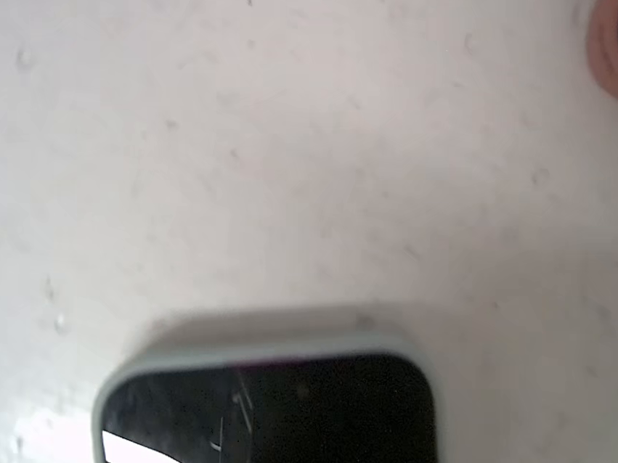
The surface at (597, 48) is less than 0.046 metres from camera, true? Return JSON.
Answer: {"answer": false}
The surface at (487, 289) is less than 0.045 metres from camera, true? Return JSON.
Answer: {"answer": false}
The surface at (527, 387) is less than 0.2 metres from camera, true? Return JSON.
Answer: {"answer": true}
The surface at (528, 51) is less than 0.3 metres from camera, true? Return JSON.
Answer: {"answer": true}
